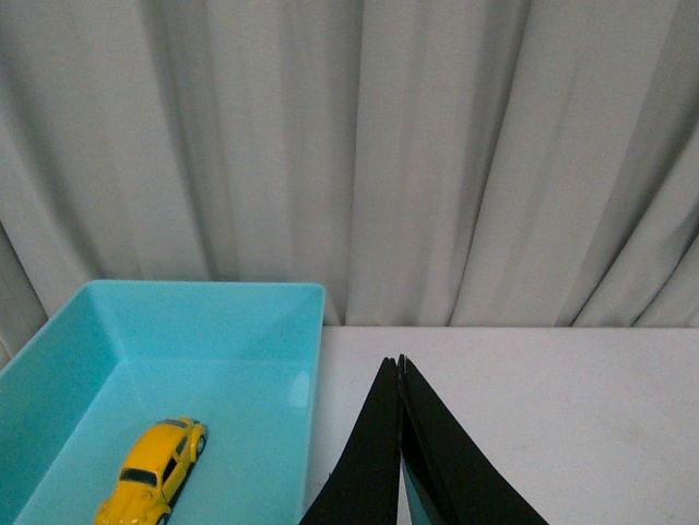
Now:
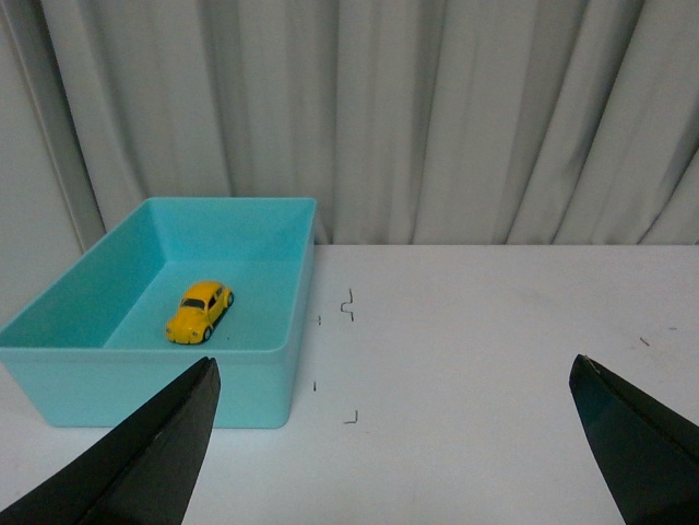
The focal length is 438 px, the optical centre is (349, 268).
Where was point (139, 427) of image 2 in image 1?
on the gripper
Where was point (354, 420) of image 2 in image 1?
hidden
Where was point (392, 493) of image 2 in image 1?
out of view
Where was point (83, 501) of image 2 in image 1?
on the gripper
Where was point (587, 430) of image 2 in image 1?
on the gripper
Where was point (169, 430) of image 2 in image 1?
on the gripper
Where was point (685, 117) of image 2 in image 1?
out of view
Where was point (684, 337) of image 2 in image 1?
out of view
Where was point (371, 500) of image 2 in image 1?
out of view
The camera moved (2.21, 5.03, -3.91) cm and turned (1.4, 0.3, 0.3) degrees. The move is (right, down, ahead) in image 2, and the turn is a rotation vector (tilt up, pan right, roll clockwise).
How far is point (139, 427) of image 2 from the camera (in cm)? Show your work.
Match in image 1: it moves with the camera, so can't triangulate
Depth by eye: about 7.5 cm
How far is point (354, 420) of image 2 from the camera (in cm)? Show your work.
Match in image 1: hidden, so can't triangulate
Depth by eye: about 40.4 cm
